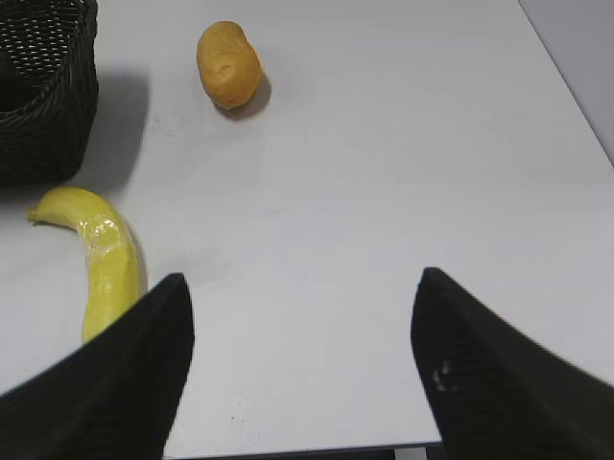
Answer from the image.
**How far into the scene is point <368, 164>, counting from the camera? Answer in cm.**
46 cm.

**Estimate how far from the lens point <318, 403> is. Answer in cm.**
33 cm.

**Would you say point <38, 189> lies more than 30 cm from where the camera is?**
Yep.

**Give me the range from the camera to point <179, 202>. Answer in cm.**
46 cm.

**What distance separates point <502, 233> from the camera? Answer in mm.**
400 mm.

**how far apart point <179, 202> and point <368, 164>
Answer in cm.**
19 cm.

